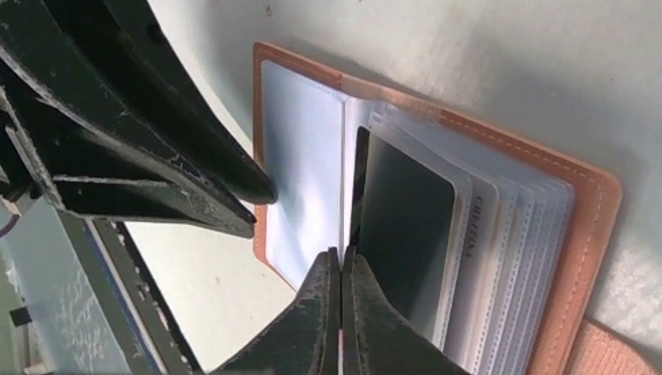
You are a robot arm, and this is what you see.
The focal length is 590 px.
The camera depth at the spot at 554,107 is 5.8 in.
Measured from the camera, the spot at 395,138 is 6.6 in away.
Depth-wise, of the spot at 661,249 and the spot at 574,345, the nearer is the spot at 661,249.
